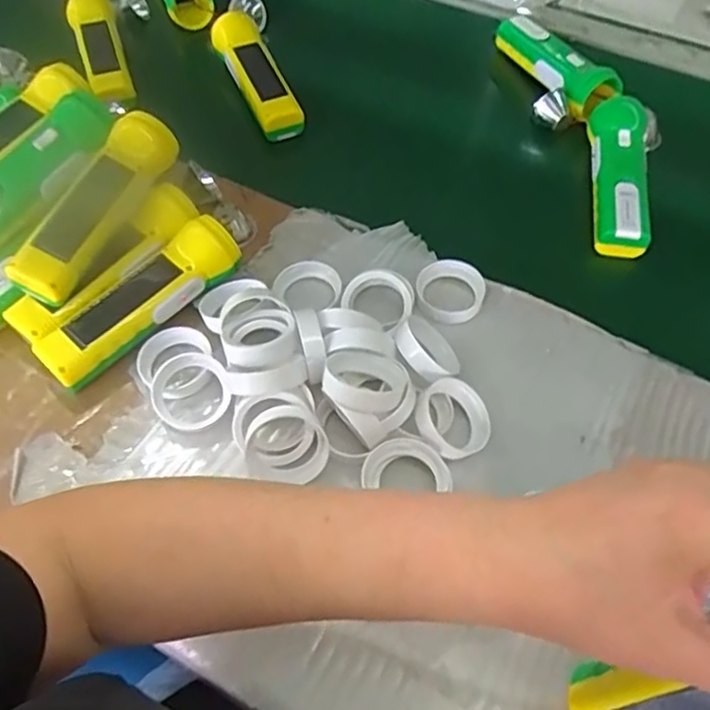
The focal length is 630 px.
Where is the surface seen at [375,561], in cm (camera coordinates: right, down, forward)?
(0.8, 8.3, 25.4)

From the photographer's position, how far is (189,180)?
21.42 inches

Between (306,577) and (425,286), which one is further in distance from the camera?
(425,286)

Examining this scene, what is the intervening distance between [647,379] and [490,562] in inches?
10.99

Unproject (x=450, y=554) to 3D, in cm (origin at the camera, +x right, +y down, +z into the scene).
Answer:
(3.8, 7.9, 24.8)

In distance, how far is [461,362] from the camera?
457 millimetres

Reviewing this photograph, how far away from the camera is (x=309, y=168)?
0.803 meters

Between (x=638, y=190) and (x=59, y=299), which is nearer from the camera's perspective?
(x=59, y=299)

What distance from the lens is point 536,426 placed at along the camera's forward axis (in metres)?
0.431

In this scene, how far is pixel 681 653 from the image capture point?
0.228m

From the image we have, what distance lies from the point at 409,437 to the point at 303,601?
6.50 inches

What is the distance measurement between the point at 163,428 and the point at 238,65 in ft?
1.332

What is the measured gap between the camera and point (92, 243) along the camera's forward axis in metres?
0.459

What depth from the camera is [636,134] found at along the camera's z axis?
0.572 m

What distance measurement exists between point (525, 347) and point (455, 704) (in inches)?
9.59

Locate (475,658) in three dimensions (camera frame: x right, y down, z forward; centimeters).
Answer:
(6.8, 17.2, 35.5)

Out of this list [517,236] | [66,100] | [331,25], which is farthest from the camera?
[331,25]

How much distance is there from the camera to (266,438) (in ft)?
1.427

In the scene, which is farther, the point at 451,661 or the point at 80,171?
the point at 80,171

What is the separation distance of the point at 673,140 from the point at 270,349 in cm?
49.7

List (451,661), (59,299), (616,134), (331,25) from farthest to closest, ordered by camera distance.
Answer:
(331,25) > (616,134) > (59,299) > (451,661)

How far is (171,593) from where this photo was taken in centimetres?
26.2

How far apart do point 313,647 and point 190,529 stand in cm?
13.9
